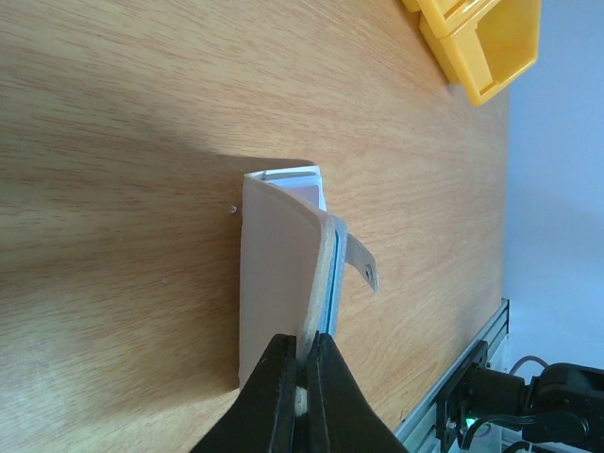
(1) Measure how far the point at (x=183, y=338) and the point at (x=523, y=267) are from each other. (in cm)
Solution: 71.2
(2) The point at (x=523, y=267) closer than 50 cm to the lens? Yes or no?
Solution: No.
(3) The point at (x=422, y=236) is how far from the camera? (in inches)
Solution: 13.9
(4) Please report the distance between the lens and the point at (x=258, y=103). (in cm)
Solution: 17.8
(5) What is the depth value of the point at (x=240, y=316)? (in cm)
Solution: 16.9
